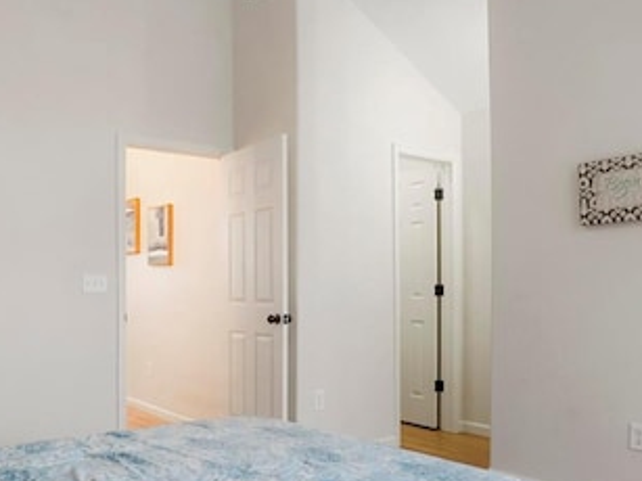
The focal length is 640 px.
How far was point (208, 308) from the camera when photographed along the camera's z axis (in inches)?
183

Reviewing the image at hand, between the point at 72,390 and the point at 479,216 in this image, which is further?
the point at 479,216

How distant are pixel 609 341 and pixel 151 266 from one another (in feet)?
11.6

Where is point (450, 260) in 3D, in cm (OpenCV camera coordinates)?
(95, 16, 496)

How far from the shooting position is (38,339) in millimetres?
3343

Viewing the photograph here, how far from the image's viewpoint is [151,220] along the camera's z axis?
5.38m

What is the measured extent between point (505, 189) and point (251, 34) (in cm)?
191

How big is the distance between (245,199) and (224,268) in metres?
0.53

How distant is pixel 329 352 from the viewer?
156 inches

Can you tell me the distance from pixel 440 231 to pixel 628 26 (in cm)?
207

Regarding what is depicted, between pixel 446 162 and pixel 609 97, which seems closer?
pixel 609 97

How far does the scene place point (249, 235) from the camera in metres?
4.10

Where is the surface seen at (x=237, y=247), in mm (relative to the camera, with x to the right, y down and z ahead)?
(-572, 56, 4216)

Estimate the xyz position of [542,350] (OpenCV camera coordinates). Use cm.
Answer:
(112, 58, 343)

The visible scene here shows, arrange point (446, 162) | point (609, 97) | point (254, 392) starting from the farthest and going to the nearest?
point (446, 162), point (254, 392), point (609, 97)

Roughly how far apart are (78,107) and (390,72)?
206cm

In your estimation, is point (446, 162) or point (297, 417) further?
point (446, 162)

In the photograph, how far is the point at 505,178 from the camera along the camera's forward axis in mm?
3658

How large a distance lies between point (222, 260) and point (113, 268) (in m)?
0.91

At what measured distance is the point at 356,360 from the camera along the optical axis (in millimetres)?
4106

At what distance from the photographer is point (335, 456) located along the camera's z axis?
5.86 feet

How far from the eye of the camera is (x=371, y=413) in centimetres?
415

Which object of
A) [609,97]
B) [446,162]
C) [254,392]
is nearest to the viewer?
[609,97]
